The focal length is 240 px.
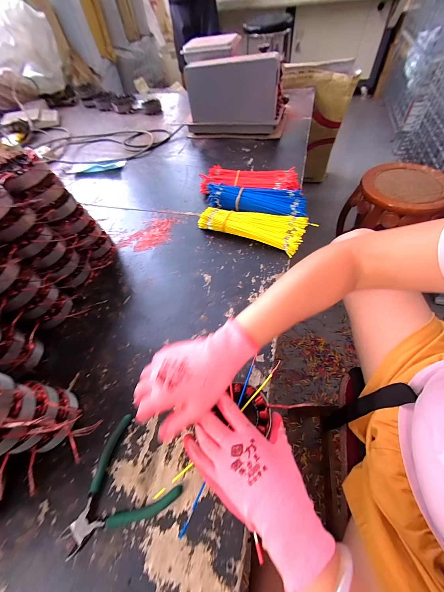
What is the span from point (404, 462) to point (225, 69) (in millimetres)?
1067

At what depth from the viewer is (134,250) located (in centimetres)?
58.6

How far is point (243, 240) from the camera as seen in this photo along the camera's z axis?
56.1 centimetres

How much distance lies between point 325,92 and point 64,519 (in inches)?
61.77

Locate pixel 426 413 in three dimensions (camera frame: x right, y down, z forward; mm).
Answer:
(248, 143, 290)

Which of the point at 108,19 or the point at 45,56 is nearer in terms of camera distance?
the point at 45,56

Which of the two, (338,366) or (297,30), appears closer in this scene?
(338,366)

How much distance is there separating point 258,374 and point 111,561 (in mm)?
285

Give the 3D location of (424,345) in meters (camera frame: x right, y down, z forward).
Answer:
(0.359, 0.088, 0.423)

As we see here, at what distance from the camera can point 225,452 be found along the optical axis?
0.883ft

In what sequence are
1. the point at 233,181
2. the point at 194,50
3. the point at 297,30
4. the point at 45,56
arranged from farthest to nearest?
the point at 297,30 → the point at 45,56 → the point at 194,50 → the point at 233,181

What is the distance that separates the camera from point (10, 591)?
10.99 inches

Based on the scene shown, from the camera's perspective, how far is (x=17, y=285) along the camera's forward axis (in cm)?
41.0

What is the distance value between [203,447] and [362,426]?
34.8 cm

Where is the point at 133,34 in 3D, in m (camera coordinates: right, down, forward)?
(-0.691, -2.042, 1.865)

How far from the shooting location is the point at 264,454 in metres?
0.26

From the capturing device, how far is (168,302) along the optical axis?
0.49m

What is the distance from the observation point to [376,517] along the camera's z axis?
344mm

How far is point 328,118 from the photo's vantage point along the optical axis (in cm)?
115.3

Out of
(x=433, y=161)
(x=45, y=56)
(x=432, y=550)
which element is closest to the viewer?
(x=432, y=550)

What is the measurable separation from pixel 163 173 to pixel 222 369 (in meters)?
0.72

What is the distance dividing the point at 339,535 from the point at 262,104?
142.1 centimetres

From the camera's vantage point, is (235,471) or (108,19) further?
(108,19)
